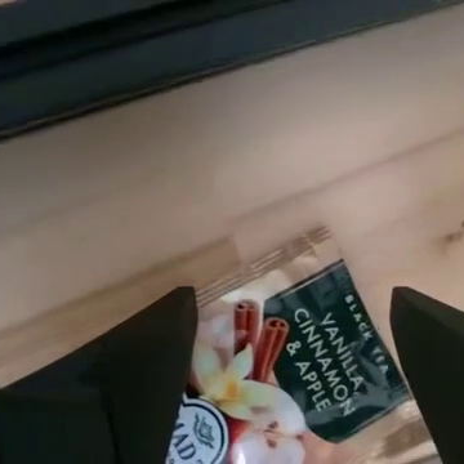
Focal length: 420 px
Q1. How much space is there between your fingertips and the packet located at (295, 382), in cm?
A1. roughly 2.0 centimetres

